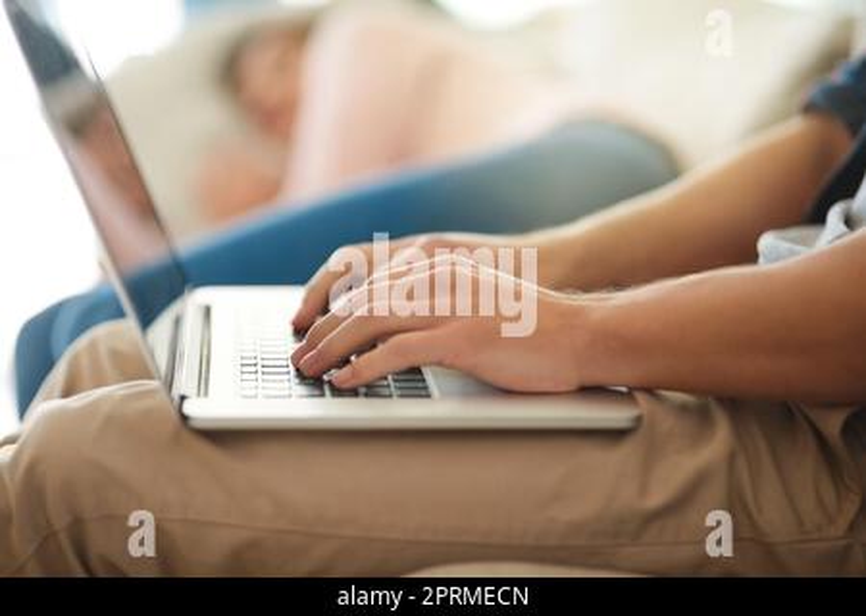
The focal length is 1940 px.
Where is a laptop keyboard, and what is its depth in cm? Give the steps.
Position in the image: (293, 384)
Endpoints: (237, 360), (430, 395)
Span in the image = sqrt((430 - 237)^2 + (395 - 360)^2) = 196 px
True span: about 10.6 cm
Distance from the camera = focal length * true span / span in the image = 1940 * 10.6 / 196 = 104.9 cm
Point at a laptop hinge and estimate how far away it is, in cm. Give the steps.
Position in the image: (191, 353)
Endpoints: (187, 397), (195, 303)
Span in the image = sqrt((195 - 187)^2 + (397 - 303)^2) = 94 px
True span: about 5.2 cm
Distance from the camera = focal length * true span / span in the image = 1940 * 5.2 / 94 = 107.3 cm
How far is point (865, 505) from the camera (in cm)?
101.0
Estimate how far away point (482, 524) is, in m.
0.977
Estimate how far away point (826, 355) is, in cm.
99.9
